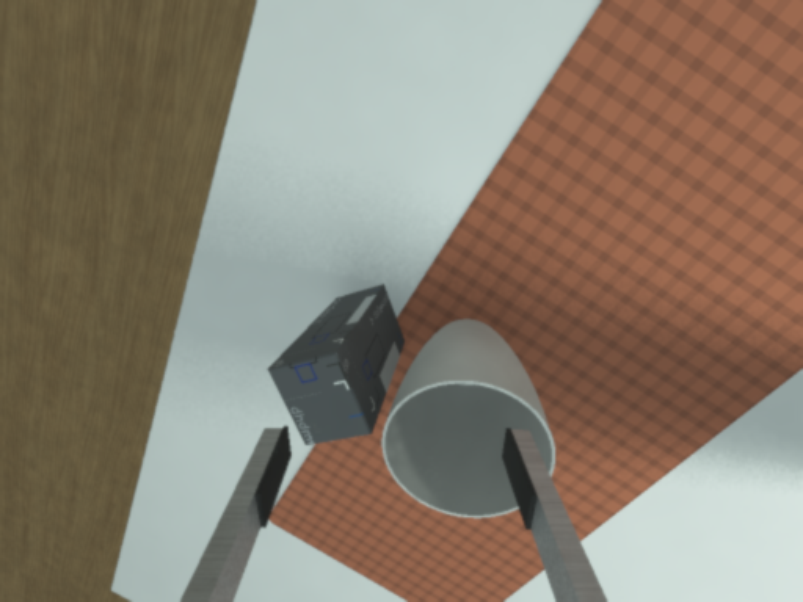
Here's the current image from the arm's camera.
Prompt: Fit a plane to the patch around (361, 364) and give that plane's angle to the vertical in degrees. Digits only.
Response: 0

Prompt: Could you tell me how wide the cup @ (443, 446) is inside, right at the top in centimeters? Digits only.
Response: 7.3

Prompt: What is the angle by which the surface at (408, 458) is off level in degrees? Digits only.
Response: 88

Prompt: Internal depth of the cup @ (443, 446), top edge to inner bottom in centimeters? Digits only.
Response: 9.2

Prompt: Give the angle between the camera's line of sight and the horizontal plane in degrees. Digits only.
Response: 67

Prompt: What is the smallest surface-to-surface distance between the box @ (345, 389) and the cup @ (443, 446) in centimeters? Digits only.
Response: 0.5

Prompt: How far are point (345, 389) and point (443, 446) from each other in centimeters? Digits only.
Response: 8.4

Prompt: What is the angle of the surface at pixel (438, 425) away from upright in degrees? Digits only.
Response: 9

